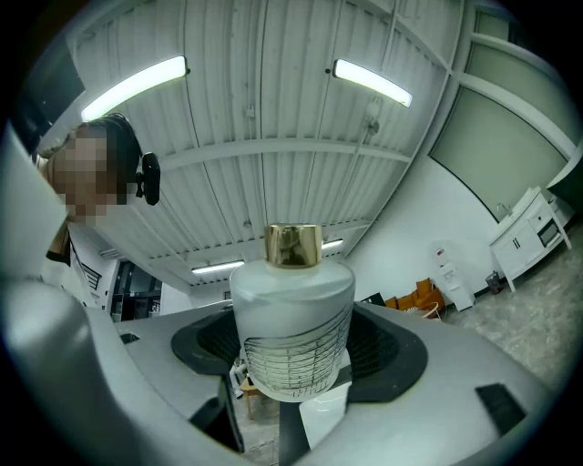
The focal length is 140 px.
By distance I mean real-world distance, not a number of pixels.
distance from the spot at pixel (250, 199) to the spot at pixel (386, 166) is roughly 274 cm
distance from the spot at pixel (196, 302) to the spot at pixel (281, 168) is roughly 485 cm
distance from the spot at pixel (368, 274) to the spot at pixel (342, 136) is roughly 412 cm
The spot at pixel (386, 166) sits 232 cm from the camera.
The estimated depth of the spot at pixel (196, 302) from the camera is 375 cm.
